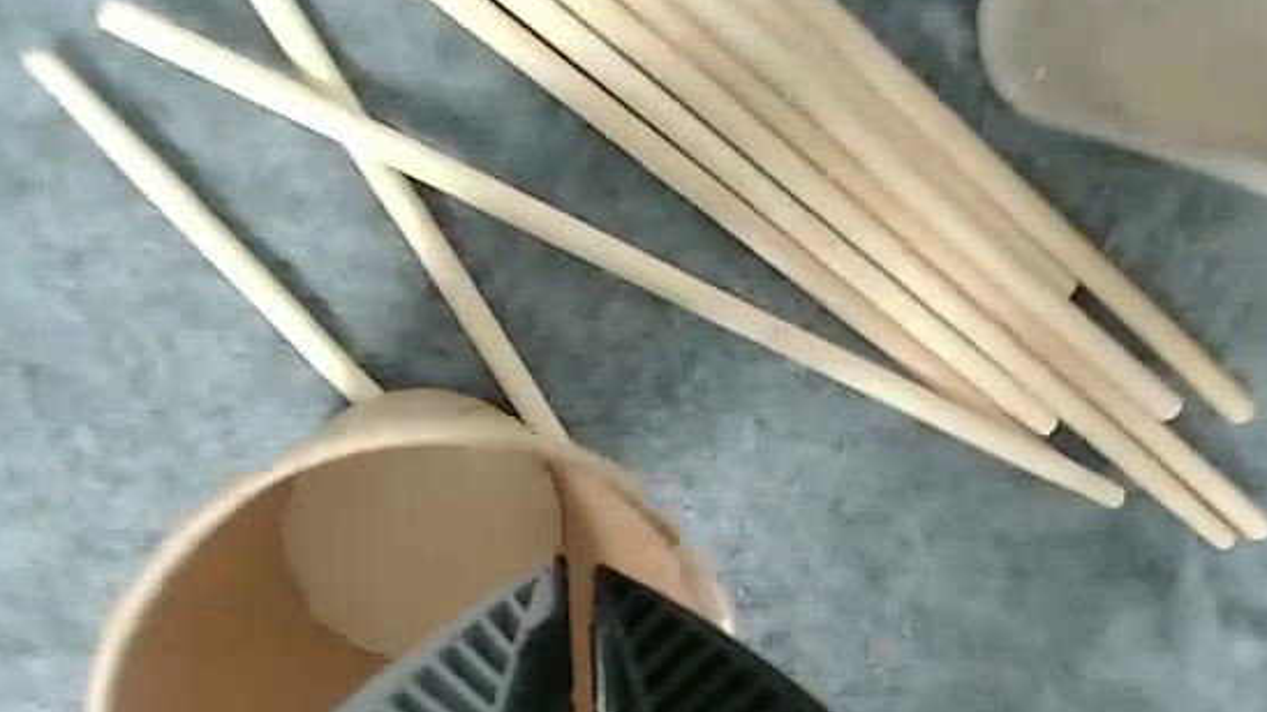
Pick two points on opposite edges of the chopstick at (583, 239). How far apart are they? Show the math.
Real size ≈ 20.1 cm
Endpoints: (103, 9), (1122, 498)
Size in the image = √((1122 - 103)² + (498 - 9)²) = 1130 px
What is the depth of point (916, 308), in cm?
19.1
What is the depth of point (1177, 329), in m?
0.195
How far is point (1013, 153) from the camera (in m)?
0.185
